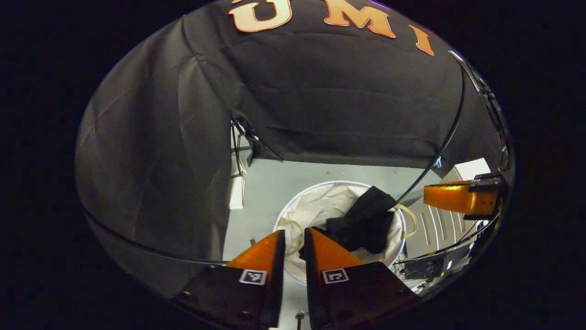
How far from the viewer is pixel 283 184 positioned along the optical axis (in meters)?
1.083

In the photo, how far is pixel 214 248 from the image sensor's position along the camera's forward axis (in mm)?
763

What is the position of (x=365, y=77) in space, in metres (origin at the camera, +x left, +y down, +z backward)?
(-0.373, -0.509, -0.538)

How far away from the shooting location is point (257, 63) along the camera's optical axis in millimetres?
585

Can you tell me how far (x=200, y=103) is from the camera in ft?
2.097

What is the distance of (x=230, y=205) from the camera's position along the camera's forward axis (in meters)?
0.996

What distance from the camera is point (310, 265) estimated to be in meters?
0.092

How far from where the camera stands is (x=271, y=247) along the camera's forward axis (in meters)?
0.119

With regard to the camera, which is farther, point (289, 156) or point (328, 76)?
point (289, 156)

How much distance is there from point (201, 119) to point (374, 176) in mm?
1299

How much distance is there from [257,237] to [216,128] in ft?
2.771

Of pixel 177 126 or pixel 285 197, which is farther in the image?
pixel 285 197

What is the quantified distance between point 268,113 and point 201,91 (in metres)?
0.470

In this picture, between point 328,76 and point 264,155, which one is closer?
point 328,76

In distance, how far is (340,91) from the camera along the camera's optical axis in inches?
26.45

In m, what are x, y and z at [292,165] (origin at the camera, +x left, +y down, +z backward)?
(-0.006, -0.013, -1.176)

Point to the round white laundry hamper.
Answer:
(321,187)

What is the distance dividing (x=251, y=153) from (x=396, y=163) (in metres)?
1.181

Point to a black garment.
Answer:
(362, 222)
